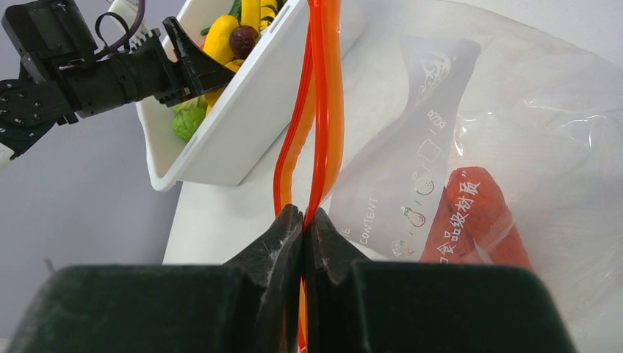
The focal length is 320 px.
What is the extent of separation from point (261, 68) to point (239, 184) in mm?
248

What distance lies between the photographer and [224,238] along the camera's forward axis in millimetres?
583

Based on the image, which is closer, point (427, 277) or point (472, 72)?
point (427, 277)

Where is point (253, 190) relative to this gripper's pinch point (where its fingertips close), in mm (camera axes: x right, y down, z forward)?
(-95, 9, 410)

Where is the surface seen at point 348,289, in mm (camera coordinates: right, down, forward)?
(5, 15, 43)

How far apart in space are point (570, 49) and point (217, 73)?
0.410 m

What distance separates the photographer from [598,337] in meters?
0.250

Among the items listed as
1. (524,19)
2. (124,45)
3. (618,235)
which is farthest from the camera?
(124,45)

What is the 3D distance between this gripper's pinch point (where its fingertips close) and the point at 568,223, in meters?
0.258

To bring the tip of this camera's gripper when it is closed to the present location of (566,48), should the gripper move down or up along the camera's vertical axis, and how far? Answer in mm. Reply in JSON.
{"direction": "up", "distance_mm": 140}

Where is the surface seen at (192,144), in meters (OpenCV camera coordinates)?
(-0.164, -0.043, 0.446)

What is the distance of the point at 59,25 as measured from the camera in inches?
13.02

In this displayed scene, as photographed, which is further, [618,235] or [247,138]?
[247,138]

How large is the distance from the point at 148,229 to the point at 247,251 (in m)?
0.732

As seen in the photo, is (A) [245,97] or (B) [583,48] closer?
(B) [583,48]

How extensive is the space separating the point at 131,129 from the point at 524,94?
0.710m

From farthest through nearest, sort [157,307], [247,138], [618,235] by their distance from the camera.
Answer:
[247,138]
[618,235]
[157,307]

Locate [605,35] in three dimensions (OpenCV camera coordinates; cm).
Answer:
(27.6, -13.0, 29.3)

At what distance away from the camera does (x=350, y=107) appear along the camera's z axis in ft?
1.532

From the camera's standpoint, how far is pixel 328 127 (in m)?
0.124

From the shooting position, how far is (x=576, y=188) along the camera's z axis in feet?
0.891

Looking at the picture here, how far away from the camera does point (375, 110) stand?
0.437 metres

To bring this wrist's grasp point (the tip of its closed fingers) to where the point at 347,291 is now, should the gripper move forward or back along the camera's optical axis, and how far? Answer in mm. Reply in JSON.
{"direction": "back", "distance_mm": 106}

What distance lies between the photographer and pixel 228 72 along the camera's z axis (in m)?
0.466

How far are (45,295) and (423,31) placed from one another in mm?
462

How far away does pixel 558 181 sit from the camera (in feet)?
0.919

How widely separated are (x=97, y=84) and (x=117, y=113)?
34.7 centimetres
